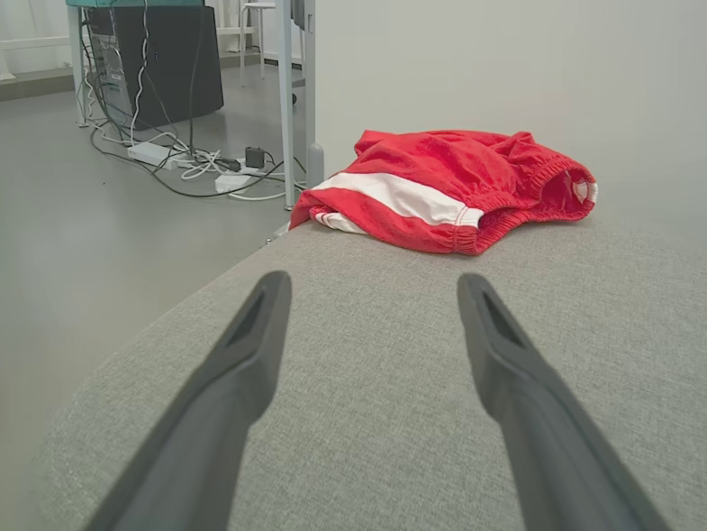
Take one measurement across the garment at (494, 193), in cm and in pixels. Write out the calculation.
Real span ≈ 27.7 cm
Edge pixels: (314, 188), (595, 196)
Span in pixels = √((595 - 314)² + (196 - 188)²) = 281 px
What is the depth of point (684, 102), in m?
0.655
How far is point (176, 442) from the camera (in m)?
0.063
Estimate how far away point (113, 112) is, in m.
1.808
